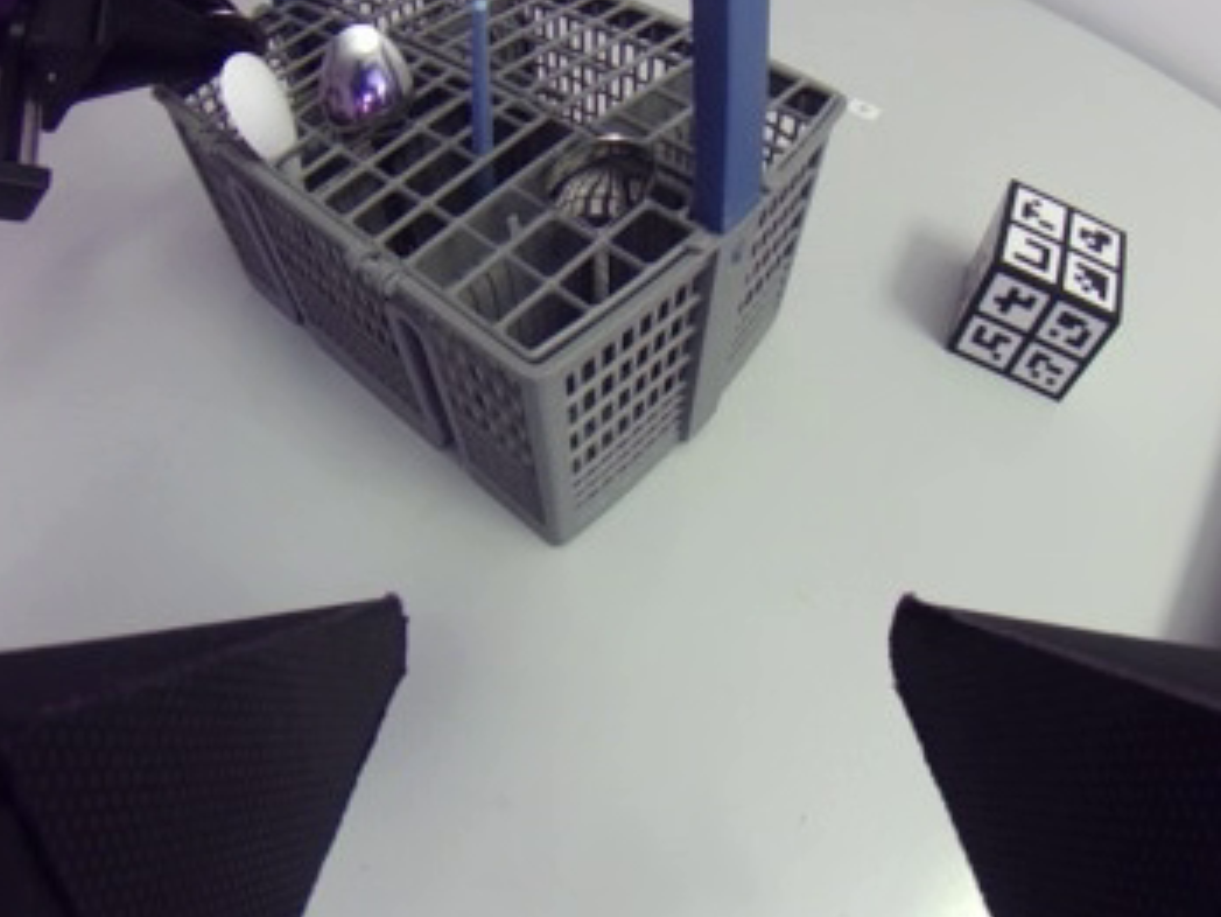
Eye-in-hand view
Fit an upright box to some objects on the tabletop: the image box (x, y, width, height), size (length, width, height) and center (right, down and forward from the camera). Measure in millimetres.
black and white cube: [948, 182, 179, 217]; [65, 62, 60]; [183, -66, 306] mm

